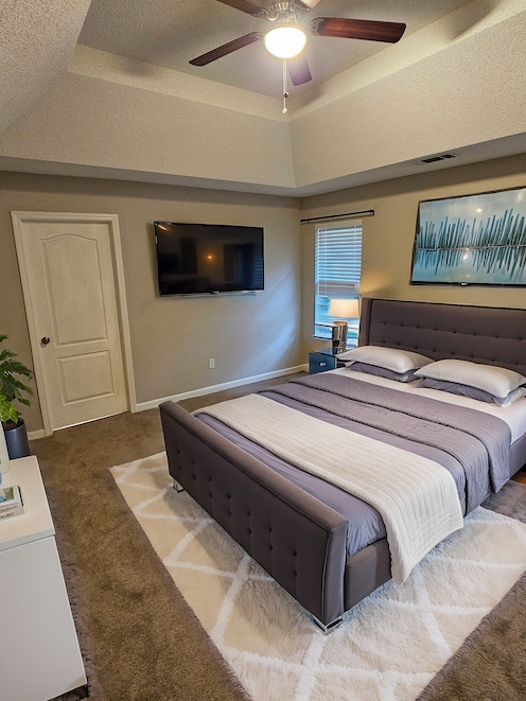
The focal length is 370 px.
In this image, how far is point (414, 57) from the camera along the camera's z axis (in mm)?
2495

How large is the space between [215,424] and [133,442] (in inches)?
52.4

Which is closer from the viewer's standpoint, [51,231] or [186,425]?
[186,425]

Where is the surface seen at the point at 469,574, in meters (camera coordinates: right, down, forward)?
(1.06, 1.14, 1.97)

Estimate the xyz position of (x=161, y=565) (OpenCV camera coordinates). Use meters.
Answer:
(-0.55, 1.15, 2.07)

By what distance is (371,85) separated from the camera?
9.01 feet

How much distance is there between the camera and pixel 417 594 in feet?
6.13

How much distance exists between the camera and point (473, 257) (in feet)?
10.7

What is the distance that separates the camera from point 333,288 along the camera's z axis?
4.83 metres

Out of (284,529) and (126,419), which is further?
(126,419)

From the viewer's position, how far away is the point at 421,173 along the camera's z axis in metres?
3.52

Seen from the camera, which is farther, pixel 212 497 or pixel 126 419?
pixel 126 419

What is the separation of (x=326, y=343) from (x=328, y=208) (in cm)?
180

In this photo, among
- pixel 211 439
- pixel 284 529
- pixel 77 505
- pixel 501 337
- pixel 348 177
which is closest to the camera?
pixel 284 529

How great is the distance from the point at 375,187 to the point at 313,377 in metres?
2.21

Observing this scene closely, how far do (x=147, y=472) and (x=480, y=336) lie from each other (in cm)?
301

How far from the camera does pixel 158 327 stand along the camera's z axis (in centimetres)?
416

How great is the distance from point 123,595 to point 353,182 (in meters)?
4.04

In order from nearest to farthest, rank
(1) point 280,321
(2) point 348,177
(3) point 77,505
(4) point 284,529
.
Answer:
1. (4) point 284,529
2. (3) point 77,505
3. (2) point 348,177
4. (1) point 280,321

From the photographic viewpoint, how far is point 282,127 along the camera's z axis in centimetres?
364

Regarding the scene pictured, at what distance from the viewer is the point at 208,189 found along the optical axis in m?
4.18

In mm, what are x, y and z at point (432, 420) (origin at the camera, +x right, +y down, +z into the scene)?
(1128, 459, 2506)

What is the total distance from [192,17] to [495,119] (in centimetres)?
206
